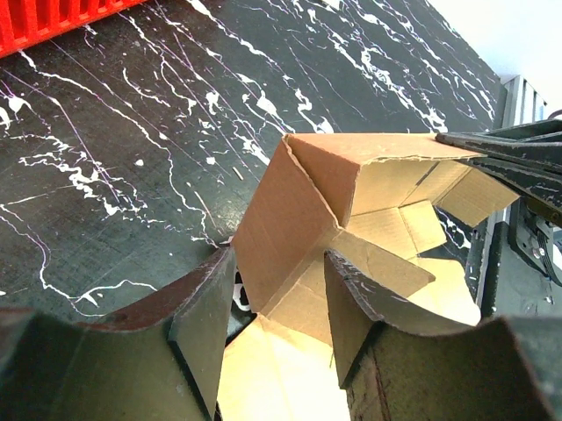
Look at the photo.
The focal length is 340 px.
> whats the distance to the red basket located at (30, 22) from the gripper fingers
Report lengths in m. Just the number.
0.187
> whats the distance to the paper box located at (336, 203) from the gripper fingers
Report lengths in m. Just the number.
0.035
